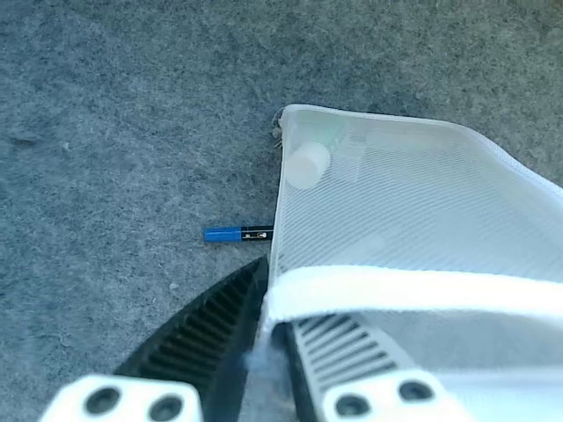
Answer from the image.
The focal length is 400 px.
<question>Does the small white cylinder have a width larger than 1 cm? True or false?</question>
<answer>true</answer>
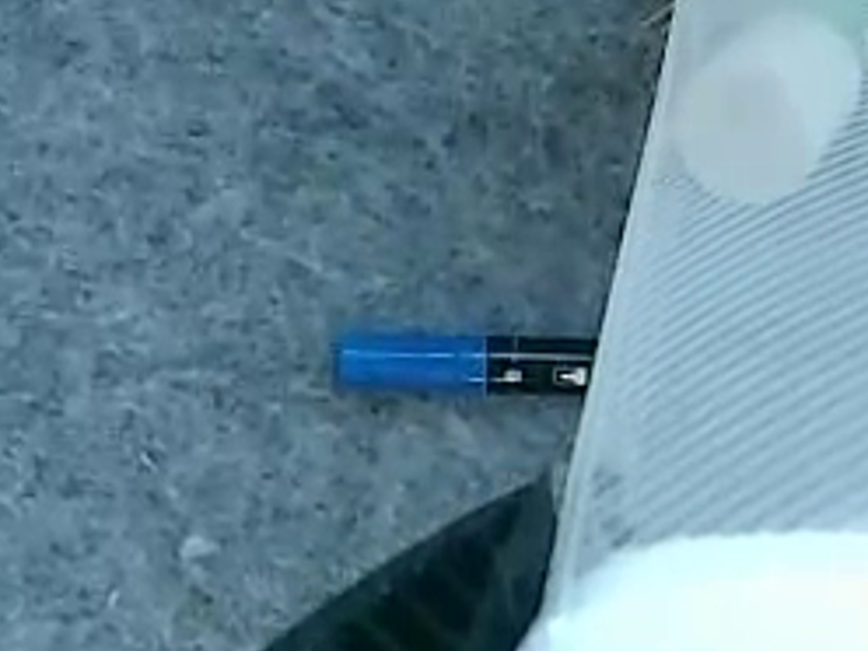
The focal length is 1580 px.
<question>Does the short white cylinder have a width larger than 1.2 cm? True or false?</question>
<answer>true</answer>
